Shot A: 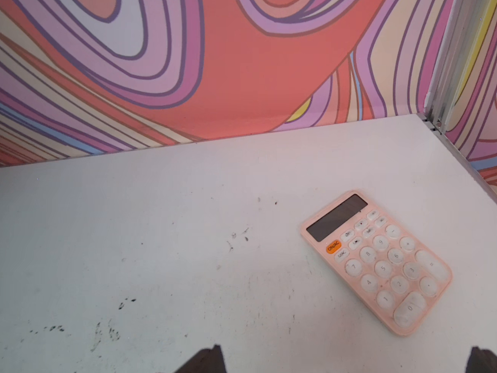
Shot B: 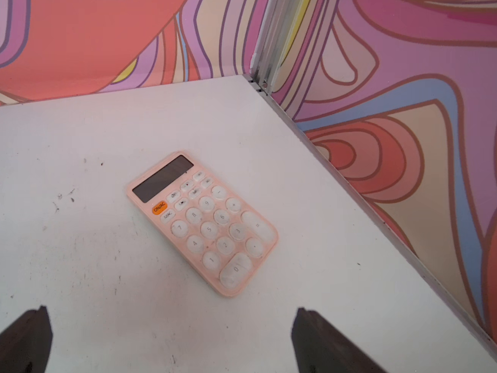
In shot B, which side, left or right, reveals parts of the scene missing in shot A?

right

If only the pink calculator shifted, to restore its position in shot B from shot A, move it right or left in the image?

left

